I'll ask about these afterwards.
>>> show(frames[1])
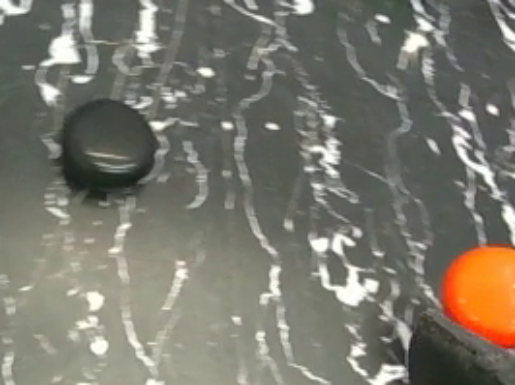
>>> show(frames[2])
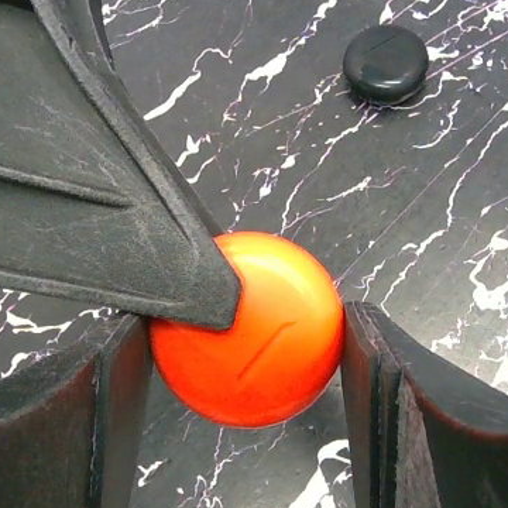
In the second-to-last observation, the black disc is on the left.
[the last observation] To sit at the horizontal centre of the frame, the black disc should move left.
